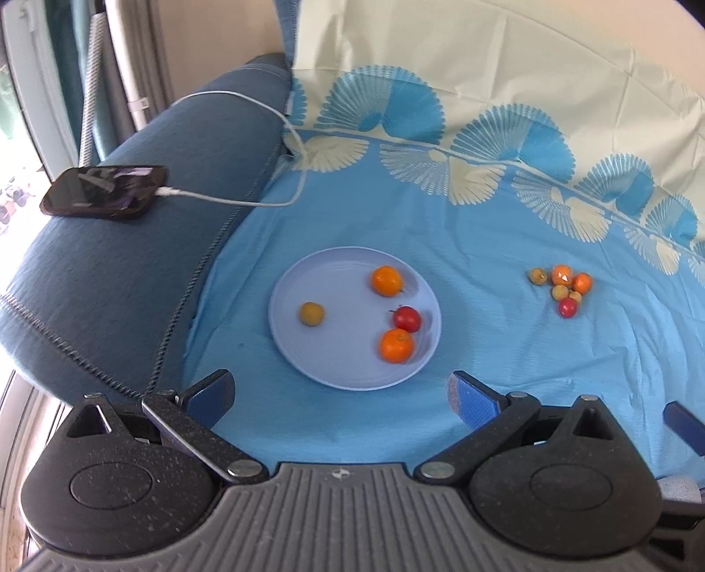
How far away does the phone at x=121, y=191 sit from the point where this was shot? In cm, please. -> 25.7
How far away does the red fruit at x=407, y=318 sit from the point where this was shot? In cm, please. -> 35.9
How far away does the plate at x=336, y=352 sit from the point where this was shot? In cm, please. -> 34.8
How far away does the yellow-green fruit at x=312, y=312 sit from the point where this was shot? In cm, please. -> 35.9
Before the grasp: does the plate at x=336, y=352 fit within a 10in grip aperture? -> yes
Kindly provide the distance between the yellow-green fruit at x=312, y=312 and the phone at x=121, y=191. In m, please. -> 0.243
